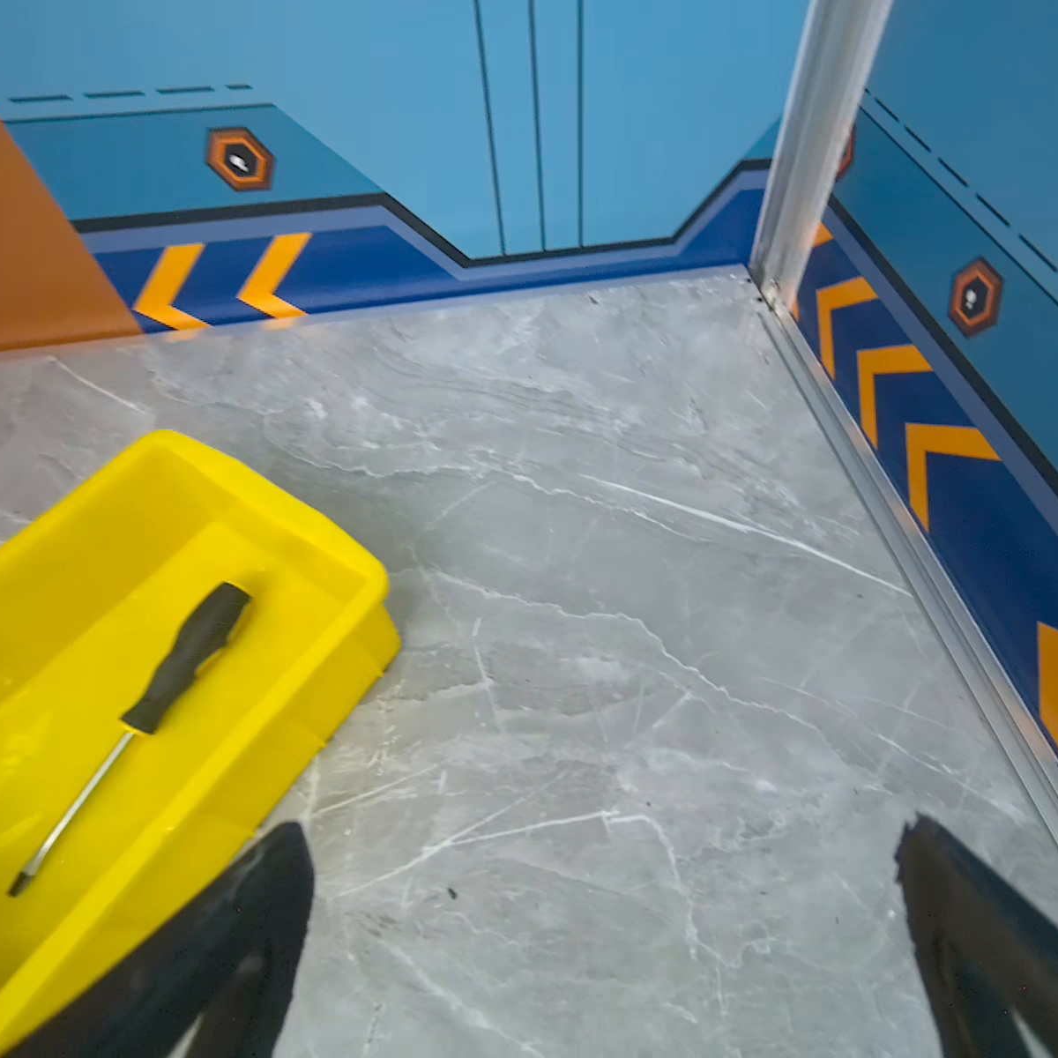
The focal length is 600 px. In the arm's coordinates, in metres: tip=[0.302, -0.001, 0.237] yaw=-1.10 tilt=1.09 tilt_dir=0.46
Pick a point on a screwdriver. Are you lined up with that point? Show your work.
Screwdriver: at (209, 626)
Going straight down, the gripper lands at: (590, 932)
Error right in the image ≈ -0.211 m
Error up in the image ≈ 0.133 m
Image right, in the arm's axes = (cos(yaw), sin(yaw)) = (cos(-1.10), sin(-1.10)) = (0.454, -0.891)
Image up, in the arm's axes = (-sin(yaw), cos(yaw)) = (0.891, 0.454)
Move = error right × image right + error up × image up = -0.211 × (0.454, -0.891) + 0.133 × (0.891, 0.454) = (0.023, 0.248) m
Goal = tip + move = (0.302, -0.001) + (0.023, 0.248) = (0.325, 0.247) m
Distance to move = √(0.023² + 0.248²) = 0.249 m
Lined up (within 0.02 m)? 0.249 ≥ 0.02, so no
